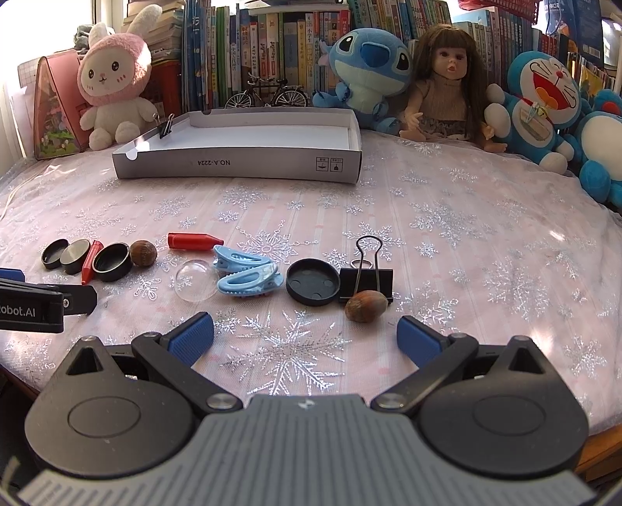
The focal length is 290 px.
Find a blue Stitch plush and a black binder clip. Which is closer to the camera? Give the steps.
Blue Stitch plush: pixel (370, 62), depth ≈ 38.5 cm
Black binder clip: pixel (357, 278), depth ≈ 17.2 cm
Depths: 17.2 < 38.5
Answer: black binder clip
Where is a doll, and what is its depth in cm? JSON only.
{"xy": [448, 102], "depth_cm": 42.0}
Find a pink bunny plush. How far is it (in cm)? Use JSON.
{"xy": [115, 69], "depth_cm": 36.8}
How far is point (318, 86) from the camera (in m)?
0.550
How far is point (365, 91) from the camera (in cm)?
42.7
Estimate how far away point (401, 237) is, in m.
0.223
